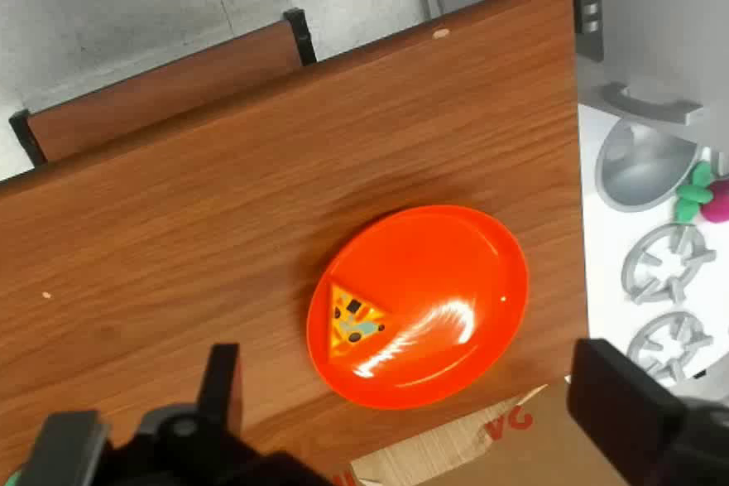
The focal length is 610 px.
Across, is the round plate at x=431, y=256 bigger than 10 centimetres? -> yes
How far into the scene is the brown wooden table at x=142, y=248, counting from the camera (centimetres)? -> 42.9 centimetres
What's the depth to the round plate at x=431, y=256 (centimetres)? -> 48.6 centimetres
